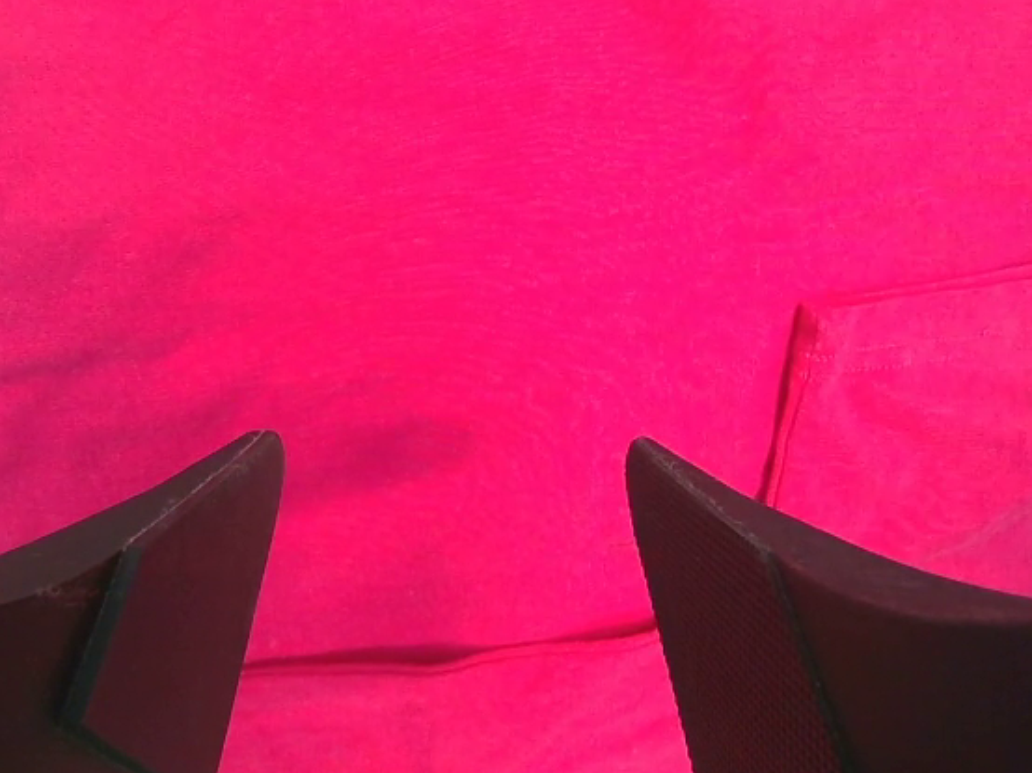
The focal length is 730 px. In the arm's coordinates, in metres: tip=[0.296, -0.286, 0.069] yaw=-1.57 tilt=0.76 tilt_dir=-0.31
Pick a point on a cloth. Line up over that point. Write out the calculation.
Cloth: pixel (455, 200)
Going straight down, the gripper lands at: (401, 406)
Error right in the image ≈ 0.014 m
Error up in the image ≈ 0.053 m
Image right, in the arm's axes = (cos(yaw), sin(yaw)) = (cos(-1.57), sin(-1.57)) = (0.001, -1.000)
Image up, in the arm's axes = (-sin(yaw), cos(yaw)) = (1.000, 0.001)
Move = error right × image right + error up × image up = 0.014 × (0.001, -1.000) + 0.053 × (1.000, 0.001) = (0.053, -0.014) m
Target = tip + move = (0.296, -0.286) + (0.053, -0.014) = (0.349, -0.300) m
Distance to move = √(0.053² + (-0.014)²) = 0.055 m
Lined up before the move (within 0.02 m)? 0.055 ≥ 0.02, so no
